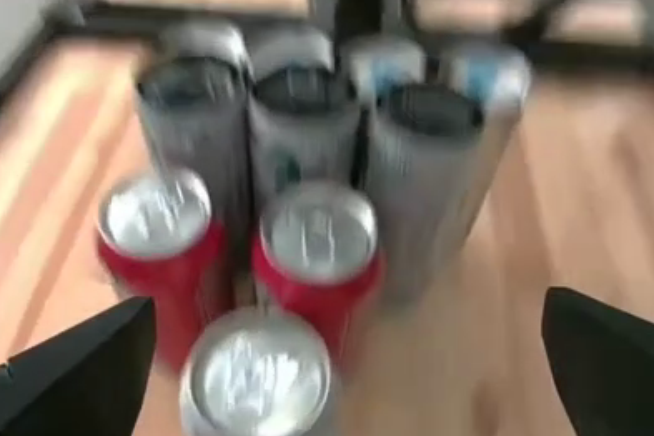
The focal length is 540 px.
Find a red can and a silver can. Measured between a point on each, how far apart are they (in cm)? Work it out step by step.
Red can: at (160, 238), depth ≈ 25.0 cm
Silver can: at (260, 390), depth ≈ 20.6 cm
Gap in the image plane ≈ 7.5 cm
Depth gap = 25.0 − 20.6 = 4.4 cm
Straight-line distance = √(gap in the image plane² + depth gap²) = √(7.5² + 4.4²) = 8.7 cm
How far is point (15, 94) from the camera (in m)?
0.589
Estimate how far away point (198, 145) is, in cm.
26.8
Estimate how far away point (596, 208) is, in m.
0.483
